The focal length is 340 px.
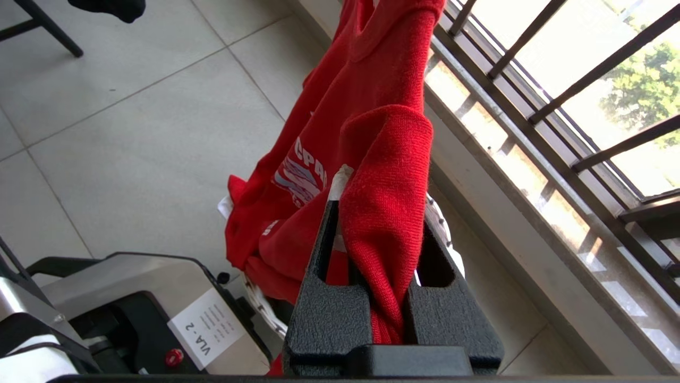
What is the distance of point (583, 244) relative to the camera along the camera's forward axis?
687mm

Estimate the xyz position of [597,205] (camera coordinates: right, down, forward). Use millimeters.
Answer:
(500, 23, 664)

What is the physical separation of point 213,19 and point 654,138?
1.116 meters

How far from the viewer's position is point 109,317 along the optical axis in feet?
1.929

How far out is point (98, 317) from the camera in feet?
1.923

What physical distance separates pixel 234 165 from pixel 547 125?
734 mm

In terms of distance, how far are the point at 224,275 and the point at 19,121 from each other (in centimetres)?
74.6

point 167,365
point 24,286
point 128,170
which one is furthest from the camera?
point 128,170

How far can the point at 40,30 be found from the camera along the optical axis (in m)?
0.990

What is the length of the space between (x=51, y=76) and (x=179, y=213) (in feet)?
1.844

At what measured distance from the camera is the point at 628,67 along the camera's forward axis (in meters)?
0.535

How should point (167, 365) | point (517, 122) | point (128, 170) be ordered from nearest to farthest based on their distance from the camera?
point (167, 365) < point (517, 122) < point (128, 170)

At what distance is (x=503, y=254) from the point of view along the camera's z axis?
89.2cm

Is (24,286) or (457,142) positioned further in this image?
(457,142)

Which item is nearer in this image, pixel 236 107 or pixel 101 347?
pixel 101 347

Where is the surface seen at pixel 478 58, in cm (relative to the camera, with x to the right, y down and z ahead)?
(29.0, -28.6, 72.1)

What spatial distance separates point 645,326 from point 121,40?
1.464m

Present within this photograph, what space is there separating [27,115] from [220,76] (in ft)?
1.696

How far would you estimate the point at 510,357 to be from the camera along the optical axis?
2.868 feet

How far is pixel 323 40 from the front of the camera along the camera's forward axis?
3.233ft

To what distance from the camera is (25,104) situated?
92.1 cm

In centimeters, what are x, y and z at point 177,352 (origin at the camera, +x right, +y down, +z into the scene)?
(-27.5, 26.4, 56.9)

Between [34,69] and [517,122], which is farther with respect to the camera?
[34,69]
